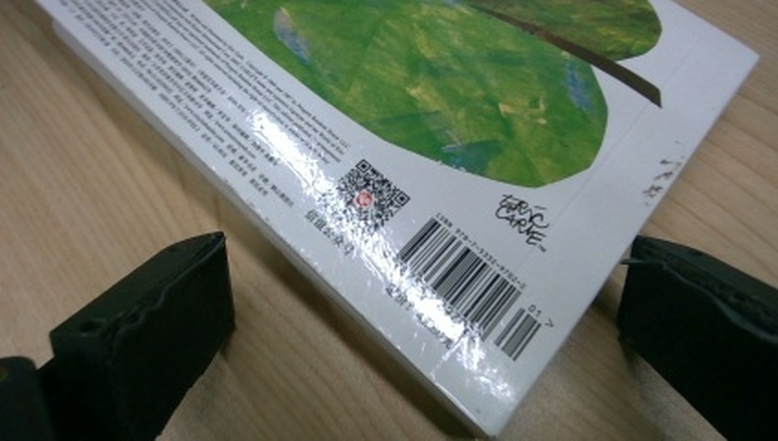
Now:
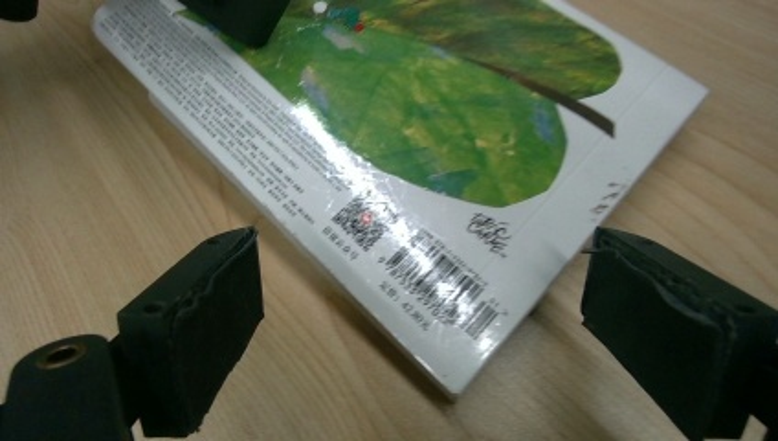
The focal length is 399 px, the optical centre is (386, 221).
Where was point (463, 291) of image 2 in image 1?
[495, 295]
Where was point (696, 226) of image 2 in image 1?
[752, 204]
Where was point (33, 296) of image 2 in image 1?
out of view
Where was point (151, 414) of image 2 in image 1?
on the gripper
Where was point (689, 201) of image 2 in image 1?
[740, 174]
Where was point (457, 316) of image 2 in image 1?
[490, 330]
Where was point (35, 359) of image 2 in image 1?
on the gripper
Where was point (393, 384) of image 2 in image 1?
[406, 427]
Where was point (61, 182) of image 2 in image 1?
out of view
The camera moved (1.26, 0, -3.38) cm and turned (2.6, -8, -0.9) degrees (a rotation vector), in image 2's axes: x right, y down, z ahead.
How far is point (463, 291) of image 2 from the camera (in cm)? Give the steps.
In image 1: (495, 295)
Lens distortion: small
Corrected for the turn = (495, 295) rotated by (-2.6, 8, 0.9) degrees = (558, 320)
Shift in x = 558 − 463 = 95 px
Pixels from centre = 558 − 386 = 172 px
Depth = (focal length × move right − pixels from centre × move ahead) ÷ shift = (399 × 1.26 − 172 × (-3.38)) ÷ 95 = (502.74 − (-581.36)) ÷ 95 = 1084.1 ÷ 95 = 11.4 cm
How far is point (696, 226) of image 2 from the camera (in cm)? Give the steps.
In image 1: (752, 204)
Lens distortion: small
Corrected for the turn = (752, 204) rotated by (-2.6, 8, 0.9) degrees = (870, 228)
Shift in x = 870 − 696 = 174 px
Pixels from centre = 870 − 386 = 484 px
Depth = (focal length × move right − pixels from centre × move ahead) ÷ shift = (399 × 1.26 − 484 × (-3.38)) ÷ 174 = (502.74 − (-1635.92)) ÷ 174 = 2138.66 ÷ 174 = 12.3 cm
